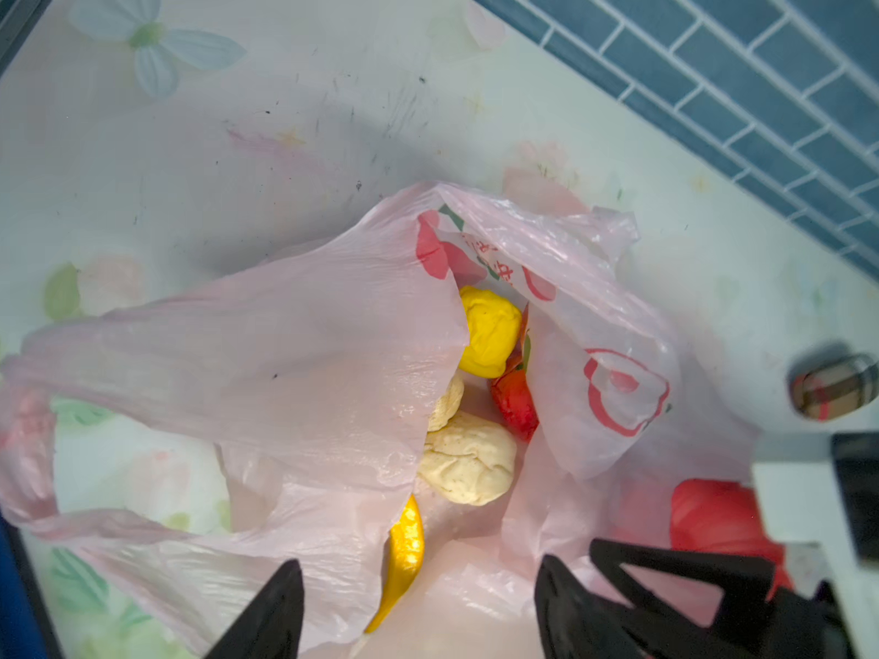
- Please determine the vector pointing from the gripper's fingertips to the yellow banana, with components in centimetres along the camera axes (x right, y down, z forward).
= (-0.9, 8.8, 15.7)
